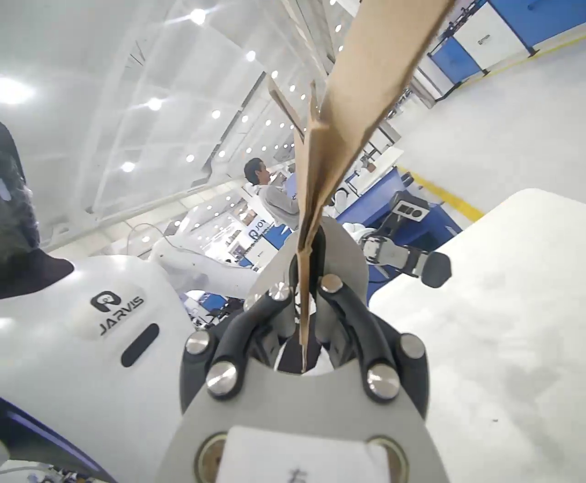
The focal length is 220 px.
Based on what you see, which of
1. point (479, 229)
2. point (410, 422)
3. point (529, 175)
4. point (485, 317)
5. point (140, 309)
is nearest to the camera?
point (410, 422)

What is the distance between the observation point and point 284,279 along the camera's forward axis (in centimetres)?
9.8

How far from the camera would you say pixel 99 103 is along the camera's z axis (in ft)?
9.823

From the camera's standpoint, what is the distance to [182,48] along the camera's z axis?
3.448 m

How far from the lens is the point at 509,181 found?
1.691 metres

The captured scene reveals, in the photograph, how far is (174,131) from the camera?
14.394ft

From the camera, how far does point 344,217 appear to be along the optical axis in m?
1.511

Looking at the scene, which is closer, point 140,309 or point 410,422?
point 410,422

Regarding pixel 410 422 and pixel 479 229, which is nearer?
pixel 410 422

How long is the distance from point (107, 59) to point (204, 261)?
159.88 inches

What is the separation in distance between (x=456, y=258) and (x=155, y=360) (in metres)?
0.746

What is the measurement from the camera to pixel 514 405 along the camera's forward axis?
0.300 meters

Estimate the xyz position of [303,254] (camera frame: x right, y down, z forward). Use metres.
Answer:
(0.003, 0.011, 0.097)

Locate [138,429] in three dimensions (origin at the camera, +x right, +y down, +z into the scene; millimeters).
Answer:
(-207, 258, 253)

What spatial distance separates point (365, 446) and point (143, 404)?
0.364 meters

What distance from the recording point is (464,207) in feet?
6.301

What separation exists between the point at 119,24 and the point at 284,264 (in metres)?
4.389

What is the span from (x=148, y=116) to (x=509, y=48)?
641.7 cm

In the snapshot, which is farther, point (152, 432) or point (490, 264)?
point (490, 264)

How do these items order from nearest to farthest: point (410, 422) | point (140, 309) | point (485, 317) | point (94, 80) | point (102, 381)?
point (410, 422) < point (102, 381) < point (140, 309) < point (485, 317) < point (94, 80)

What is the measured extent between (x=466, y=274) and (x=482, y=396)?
298 mm

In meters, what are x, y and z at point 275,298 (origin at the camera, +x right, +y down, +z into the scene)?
(-0.008, 0.026, 0.085)

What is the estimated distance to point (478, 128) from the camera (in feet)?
9.182
